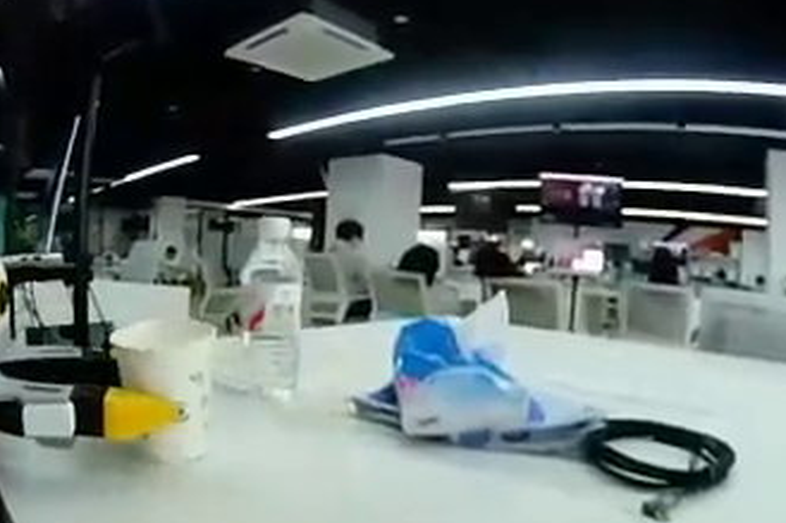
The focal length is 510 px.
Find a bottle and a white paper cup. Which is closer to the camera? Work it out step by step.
Bottle: pixel (273, 271), depth ≈ 50.3 cm
White paper cup: pixel (163, 354), depth ≈ 31.0 cm
Compare the depths: 31.0 < 50.3
Answer: white paper cup
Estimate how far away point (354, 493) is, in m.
0.31
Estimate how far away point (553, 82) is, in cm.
370.1
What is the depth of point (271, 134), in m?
4.93
